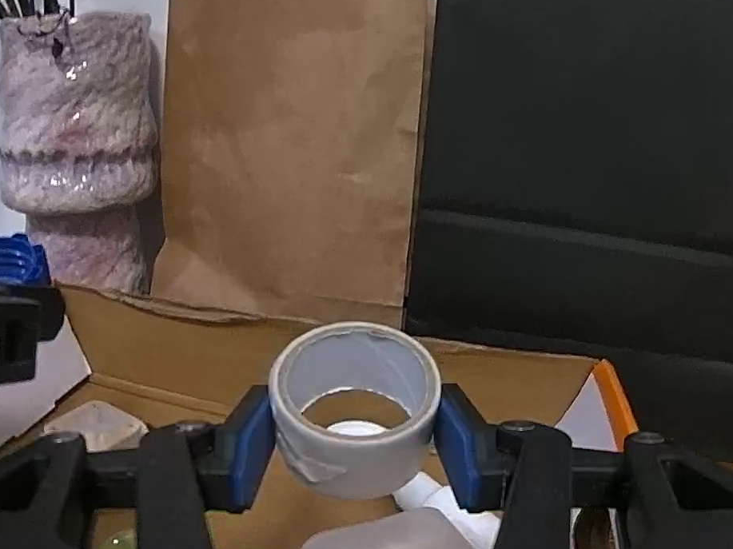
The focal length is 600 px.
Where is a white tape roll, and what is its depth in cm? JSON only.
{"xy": [338, 358], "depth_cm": 16.1}
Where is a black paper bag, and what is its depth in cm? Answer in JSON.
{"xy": [644, 73], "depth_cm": 28.1}
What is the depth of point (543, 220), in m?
0.319
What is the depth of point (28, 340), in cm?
12.2
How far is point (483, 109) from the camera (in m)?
0.313
